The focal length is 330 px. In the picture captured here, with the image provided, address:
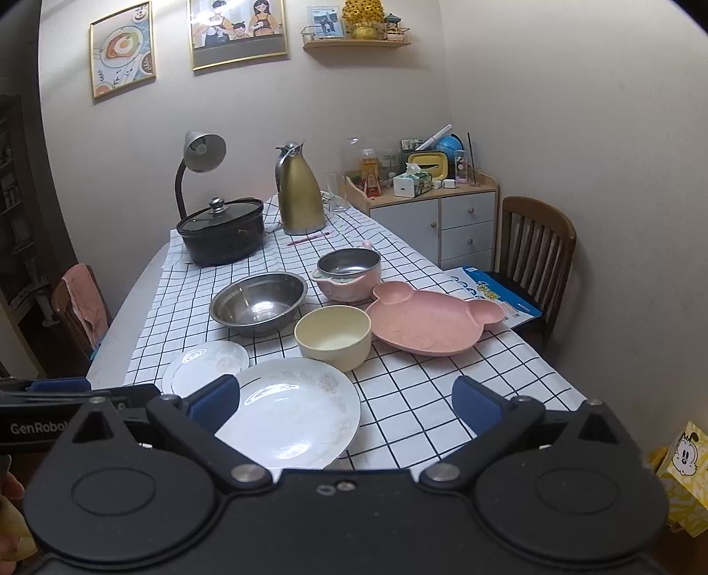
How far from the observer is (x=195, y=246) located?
825 mm

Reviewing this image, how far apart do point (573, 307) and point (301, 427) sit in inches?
41.81

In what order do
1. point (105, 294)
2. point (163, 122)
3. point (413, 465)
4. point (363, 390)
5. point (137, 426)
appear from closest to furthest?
1. point (137, 426)
2. point (413, 465)
3. point (363, 390)
4. point (163, 122)
5. point (105, 294)

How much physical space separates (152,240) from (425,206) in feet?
3.68

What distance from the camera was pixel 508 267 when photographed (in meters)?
1.26

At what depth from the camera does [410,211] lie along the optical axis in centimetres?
115.3

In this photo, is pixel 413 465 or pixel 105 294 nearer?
pixel 413 465

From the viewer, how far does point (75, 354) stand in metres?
0.86

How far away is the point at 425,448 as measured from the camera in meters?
0.34

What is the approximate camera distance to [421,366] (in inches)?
18.07

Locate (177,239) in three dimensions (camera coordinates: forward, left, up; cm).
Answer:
(98.2, 57.1, 20.7)

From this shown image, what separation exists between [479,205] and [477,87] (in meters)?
0.53

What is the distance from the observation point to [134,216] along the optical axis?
44.52 inches

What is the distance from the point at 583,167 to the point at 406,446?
3.237 feet

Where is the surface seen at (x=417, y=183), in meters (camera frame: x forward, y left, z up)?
(1.126, -0.250, 0.427)

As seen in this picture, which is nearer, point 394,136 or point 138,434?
point 138,434

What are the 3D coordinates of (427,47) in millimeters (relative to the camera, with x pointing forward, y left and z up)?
(1150, -365, 1166)

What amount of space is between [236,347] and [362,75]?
1.24m

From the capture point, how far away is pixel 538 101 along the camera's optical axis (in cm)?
83.7

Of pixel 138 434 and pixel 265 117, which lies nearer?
pixel 138 434

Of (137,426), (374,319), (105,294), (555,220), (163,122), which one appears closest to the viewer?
(137,426)

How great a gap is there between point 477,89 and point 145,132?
1.37 m

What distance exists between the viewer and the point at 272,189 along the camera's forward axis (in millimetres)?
1280
